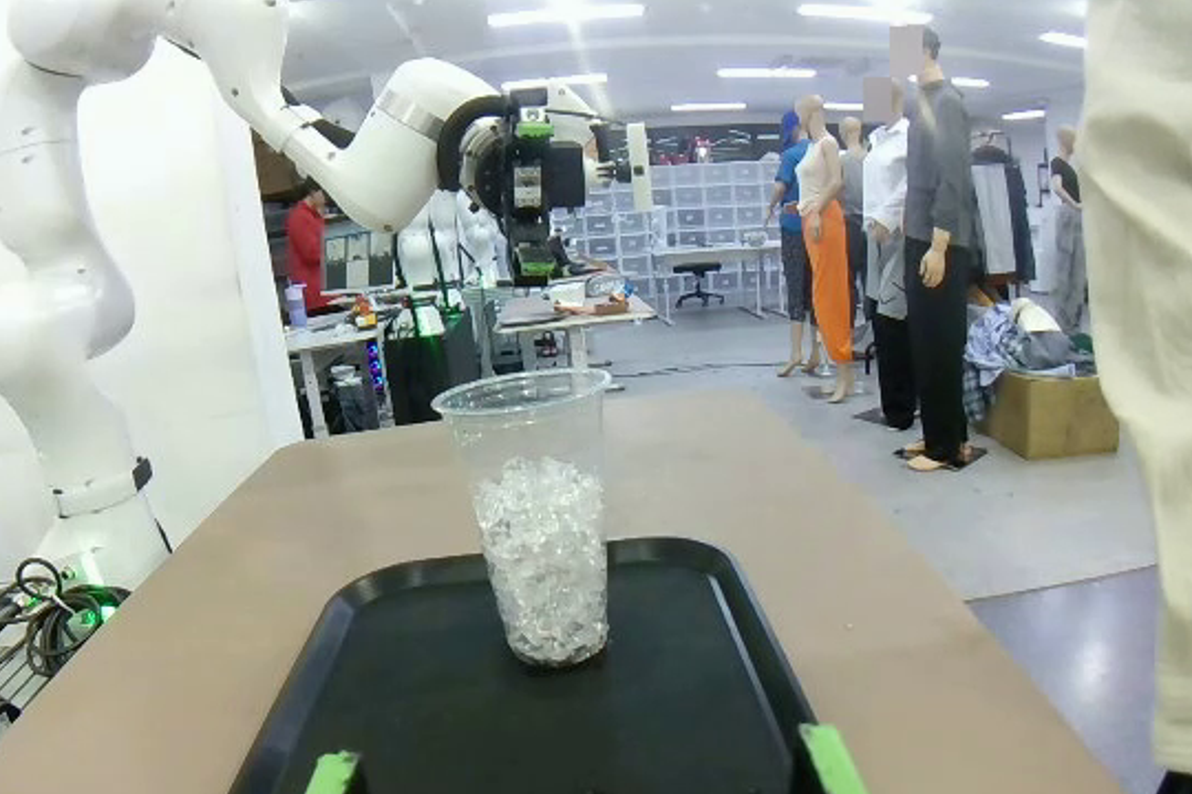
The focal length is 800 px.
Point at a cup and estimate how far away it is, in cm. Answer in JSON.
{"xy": [526, 428], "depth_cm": 36.0}
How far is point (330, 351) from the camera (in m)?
3.140
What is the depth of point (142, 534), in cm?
84.8
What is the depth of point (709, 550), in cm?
47.9
